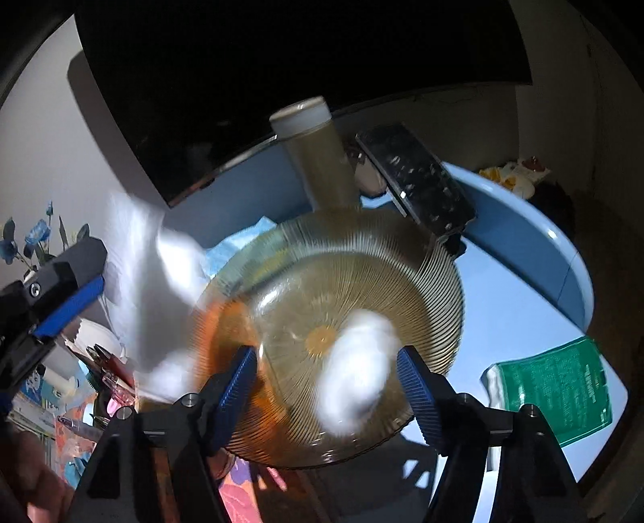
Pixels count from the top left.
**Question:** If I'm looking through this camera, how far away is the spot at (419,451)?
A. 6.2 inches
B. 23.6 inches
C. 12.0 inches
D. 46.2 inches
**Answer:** A

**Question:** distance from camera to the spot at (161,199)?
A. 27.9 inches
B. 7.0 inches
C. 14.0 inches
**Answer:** C

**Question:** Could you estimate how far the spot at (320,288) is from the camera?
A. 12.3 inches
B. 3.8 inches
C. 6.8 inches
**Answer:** A

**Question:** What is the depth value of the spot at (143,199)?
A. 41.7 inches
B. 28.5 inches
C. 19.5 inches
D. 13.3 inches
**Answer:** D

